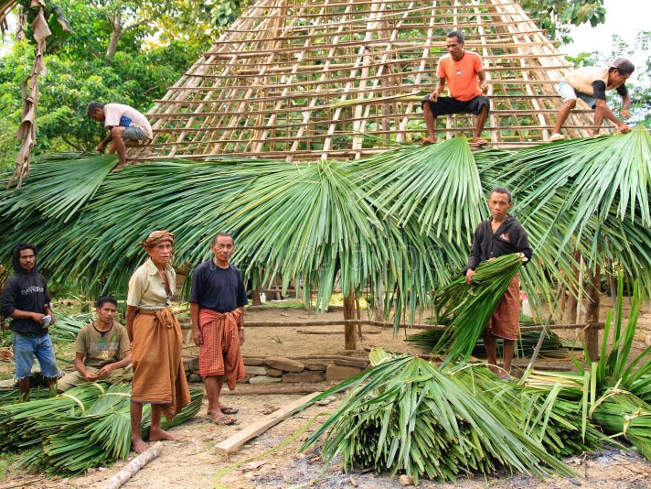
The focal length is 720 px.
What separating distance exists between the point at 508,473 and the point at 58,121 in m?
9.99

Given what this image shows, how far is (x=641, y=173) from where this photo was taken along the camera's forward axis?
16.0 feet

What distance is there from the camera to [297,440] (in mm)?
4381

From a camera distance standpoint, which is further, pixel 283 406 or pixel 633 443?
pixel 283 406

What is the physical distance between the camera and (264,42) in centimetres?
867

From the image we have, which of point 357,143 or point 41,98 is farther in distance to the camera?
point 41,98

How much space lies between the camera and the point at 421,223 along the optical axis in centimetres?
509

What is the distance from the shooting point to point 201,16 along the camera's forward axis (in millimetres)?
12560

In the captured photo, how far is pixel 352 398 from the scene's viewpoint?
3.93 meters

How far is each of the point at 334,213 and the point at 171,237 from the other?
4.52ft

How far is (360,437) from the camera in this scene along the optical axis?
3.72m

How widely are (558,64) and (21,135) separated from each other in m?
5.00

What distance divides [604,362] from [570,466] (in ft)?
2.55

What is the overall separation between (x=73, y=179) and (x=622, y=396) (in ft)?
16.0

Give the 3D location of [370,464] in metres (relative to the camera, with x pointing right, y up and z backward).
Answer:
(0.23, -1.12, -3.69)

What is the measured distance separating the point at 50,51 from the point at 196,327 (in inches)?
422

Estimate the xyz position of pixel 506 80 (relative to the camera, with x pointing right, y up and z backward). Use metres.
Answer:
(1.78, 1.61, -7.11)

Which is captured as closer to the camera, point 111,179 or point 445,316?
point 445,316

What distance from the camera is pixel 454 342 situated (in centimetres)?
440

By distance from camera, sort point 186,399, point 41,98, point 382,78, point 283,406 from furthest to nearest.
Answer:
point 41,98, point 382,78, point 283,406, point 186,399

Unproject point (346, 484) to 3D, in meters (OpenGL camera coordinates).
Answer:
(0.10, -1.17, -3.54)

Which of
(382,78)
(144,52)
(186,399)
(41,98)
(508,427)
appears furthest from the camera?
(144,52)

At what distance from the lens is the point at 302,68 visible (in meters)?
7.70
